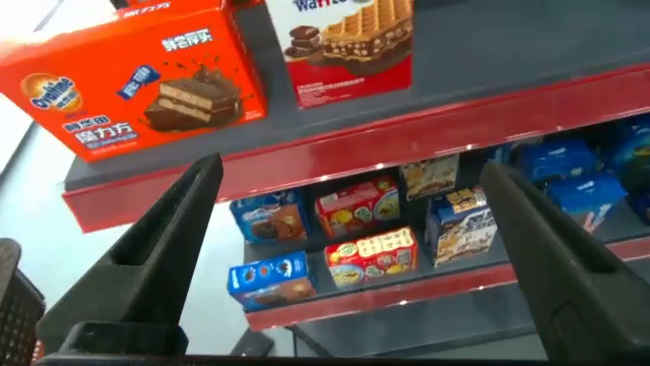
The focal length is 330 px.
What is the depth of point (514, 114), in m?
0.27
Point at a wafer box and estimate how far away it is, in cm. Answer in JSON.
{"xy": [346, 37], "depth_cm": 23.4}
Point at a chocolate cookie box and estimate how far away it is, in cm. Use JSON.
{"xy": [269, 214], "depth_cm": 65.1}
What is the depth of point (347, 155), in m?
0.28
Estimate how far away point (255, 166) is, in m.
0.28
